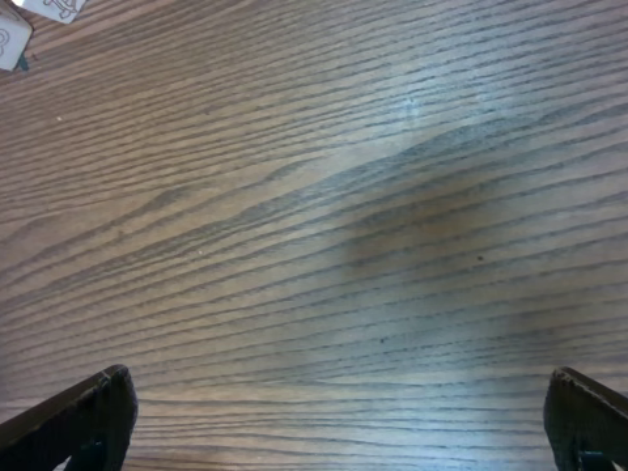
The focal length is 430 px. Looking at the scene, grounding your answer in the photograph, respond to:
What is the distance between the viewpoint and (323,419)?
241 millimetres

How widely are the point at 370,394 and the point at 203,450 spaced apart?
0.117 meters

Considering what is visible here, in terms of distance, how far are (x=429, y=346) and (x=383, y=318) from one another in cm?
2.7

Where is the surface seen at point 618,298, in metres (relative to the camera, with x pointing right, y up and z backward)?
(0.140, -0.029, -0.186)

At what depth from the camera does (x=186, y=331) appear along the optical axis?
0.256 metres

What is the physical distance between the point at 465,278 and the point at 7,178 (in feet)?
0.921

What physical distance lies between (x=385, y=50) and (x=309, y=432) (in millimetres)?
209

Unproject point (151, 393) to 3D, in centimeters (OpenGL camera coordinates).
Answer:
(-10.2, -9.9, -27.2)

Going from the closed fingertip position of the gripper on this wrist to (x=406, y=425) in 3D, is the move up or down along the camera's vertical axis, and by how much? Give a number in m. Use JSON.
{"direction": "down", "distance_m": 0.069}

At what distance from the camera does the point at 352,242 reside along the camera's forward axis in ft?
0.713

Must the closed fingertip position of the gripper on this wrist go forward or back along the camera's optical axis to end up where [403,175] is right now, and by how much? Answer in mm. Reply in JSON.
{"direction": "forward", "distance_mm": 109}

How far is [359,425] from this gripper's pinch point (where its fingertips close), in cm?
15.8

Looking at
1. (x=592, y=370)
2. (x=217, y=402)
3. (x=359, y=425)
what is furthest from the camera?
(x=217, y=402)

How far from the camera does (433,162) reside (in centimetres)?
19.9

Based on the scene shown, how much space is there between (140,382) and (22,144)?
6.43 inches

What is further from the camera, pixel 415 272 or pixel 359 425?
pixel 359 425

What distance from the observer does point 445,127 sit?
19.5 cm

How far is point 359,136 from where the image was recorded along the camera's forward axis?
0.680 ft

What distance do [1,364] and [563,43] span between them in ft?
1.276

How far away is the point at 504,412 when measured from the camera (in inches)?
8.27

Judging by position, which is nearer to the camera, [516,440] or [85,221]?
[516,440]

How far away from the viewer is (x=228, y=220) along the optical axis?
23.5cm

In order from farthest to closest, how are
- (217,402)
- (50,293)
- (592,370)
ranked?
(50,293)
(217,402)
(592,370)

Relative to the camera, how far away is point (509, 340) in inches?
8.00

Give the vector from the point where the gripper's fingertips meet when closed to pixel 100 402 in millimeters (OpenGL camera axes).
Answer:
(-47, 2, 10)

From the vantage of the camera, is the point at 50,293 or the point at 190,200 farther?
the point at 50,293

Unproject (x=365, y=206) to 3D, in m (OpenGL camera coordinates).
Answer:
(0.026, 0.015, -0.212)
